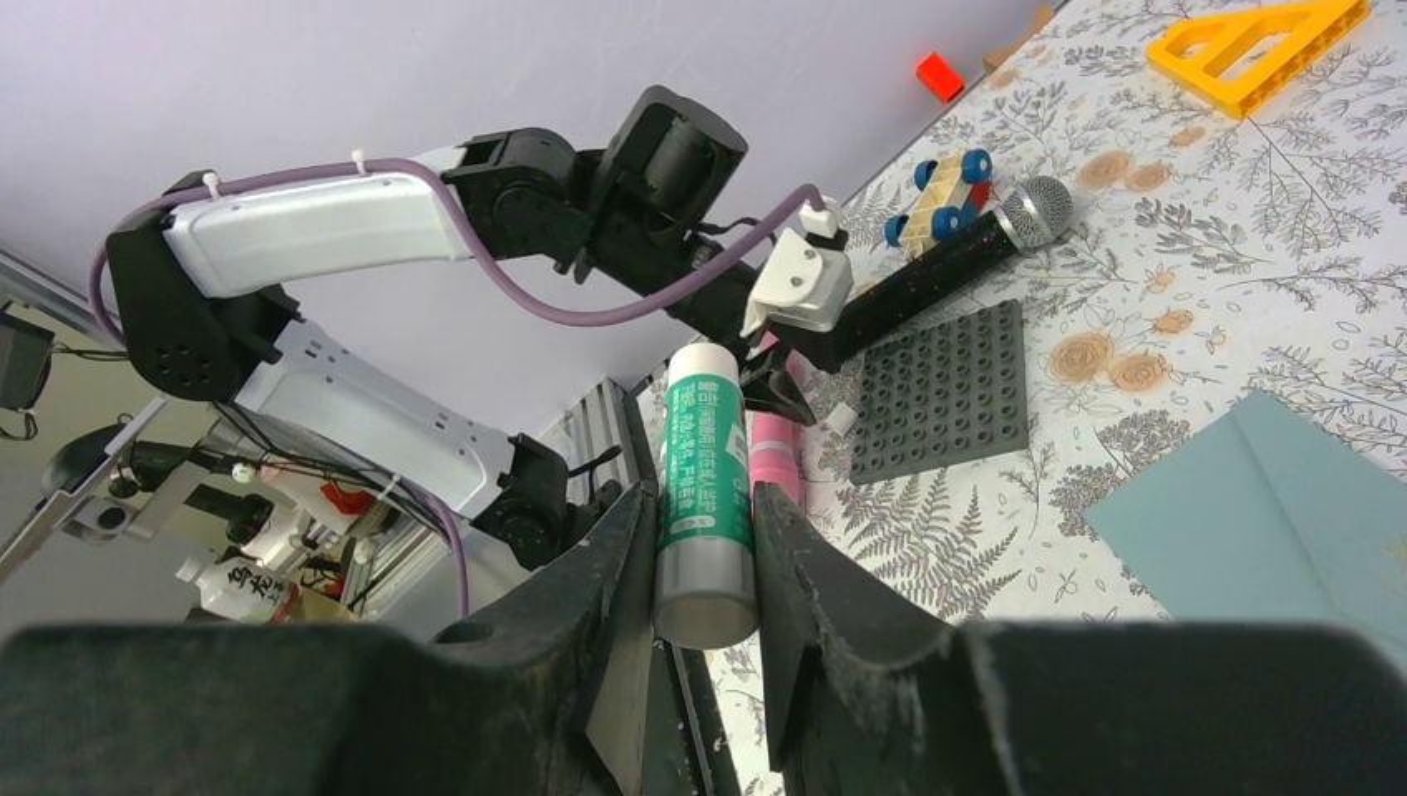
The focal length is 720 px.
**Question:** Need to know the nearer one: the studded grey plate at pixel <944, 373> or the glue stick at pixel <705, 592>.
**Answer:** glue stick

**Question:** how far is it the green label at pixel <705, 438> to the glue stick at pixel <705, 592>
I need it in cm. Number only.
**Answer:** 3.7

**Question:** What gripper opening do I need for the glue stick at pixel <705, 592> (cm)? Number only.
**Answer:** 1.6

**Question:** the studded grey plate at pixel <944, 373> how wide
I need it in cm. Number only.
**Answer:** 12.5

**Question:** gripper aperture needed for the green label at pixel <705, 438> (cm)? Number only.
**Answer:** 1.7

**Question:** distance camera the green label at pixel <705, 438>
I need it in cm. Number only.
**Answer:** 14.9

